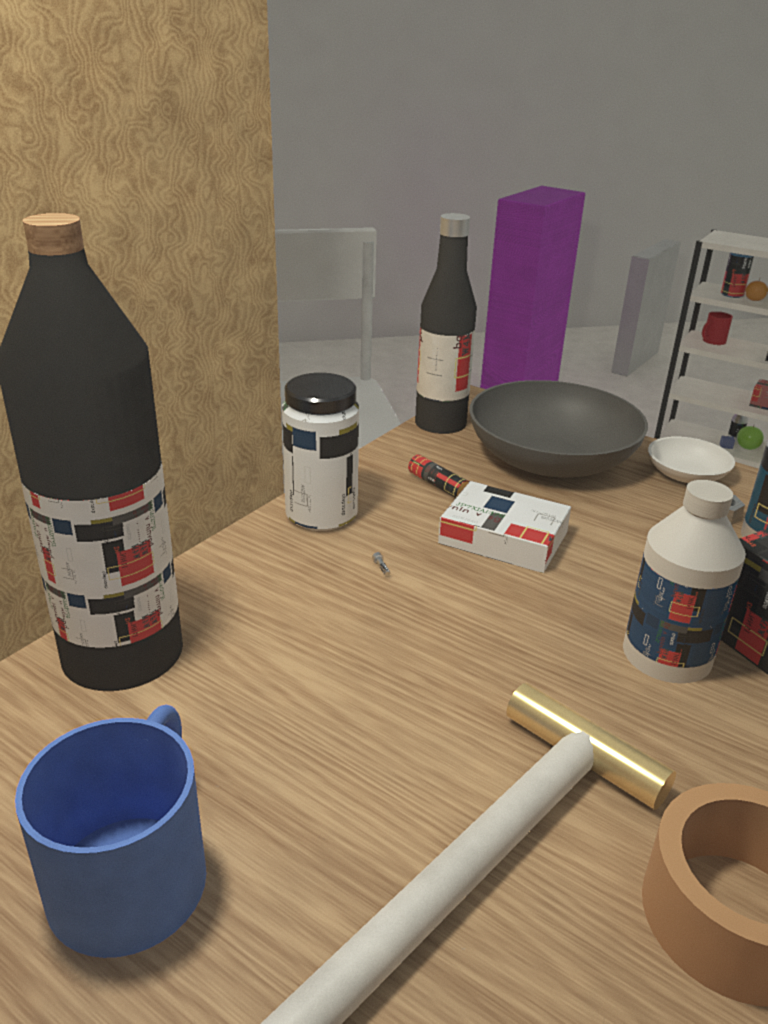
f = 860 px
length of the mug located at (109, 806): 12 cm
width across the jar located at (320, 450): 7 cm
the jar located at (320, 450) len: 14 cm
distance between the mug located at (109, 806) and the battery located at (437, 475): 46 cm
